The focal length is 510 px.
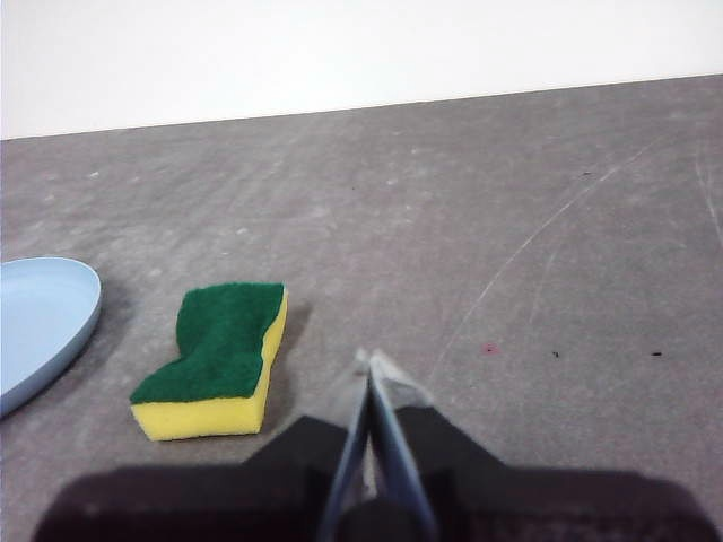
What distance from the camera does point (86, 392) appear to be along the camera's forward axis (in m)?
0.322

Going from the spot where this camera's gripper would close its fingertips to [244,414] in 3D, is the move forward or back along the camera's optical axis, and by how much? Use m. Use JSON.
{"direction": "forward", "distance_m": 0.130}

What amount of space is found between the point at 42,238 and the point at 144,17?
1.350ft

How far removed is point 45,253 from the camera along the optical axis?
0.498 metres

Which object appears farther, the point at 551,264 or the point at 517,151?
the point at 517,151

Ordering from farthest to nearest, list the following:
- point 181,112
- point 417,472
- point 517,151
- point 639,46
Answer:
point 181,112 > point 639,46 > point 517,151 > point 417,472

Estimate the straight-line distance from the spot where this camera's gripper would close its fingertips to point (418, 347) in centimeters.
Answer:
18.4

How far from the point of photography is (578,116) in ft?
1.993

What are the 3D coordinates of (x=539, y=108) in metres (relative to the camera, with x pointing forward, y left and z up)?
(0.652, -0.215, 0.205)

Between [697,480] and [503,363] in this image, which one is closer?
[697,480]

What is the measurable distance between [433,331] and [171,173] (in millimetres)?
457

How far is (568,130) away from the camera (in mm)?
577

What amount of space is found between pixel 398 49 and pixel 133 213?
422 millimetres

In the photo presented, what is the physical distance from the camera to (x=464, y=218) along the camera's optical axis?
0.440 meters

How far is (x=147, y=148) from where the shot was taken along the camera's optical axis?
2.446 ft

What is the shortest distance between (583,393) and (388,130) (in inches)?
18.75

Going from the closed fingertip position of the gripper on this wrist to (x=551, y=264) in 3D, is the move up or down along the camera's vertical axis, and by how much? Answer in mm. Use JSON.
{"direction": "up", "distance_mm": 29}

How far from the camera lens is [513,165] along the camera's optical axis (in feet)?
1.705

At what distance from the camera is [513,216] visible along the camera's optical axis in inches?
16.99

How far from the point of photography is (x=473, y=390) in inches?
11.02

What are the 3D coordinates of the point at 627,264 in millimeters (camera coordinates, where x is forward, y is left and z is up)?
(354, -177, 3)

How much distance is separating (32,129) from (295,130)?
0.519m

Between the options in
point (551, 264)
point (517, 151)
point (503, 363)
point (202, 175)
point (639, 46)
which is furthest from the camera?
point (639, 46)

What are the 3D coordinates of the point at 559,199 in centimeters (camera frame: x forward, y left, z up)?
(44.5, -16.5, 6.1)

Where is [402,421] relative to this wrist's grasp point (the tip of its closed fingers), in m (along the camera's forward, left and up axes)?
(-0.040, -0.006, -0.002)

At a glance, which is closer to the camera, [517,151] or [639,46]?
[517,151]

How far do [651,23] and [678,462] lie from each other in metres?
0.625
